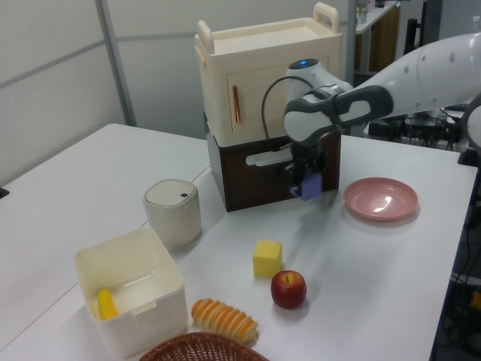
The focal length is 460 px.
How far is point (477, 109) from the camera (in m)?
0.639
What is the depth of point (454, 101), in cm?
74.4
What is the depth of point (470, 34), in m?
0.706
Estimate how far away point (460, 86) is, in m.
0.708
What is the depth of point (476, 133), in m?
0.645
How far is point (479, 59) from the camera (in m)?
0.677
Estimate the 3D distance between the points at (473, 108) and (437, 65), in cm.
11.0
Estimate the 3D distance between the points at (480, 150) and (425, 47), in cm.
20.8
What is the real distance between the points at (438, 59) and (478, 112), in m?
0.129
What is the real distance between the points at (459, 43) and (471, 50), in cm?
2.6
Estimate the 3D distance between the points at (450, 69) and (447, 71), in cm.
0.5
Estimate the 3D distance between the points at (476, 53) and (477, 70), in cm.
2.5
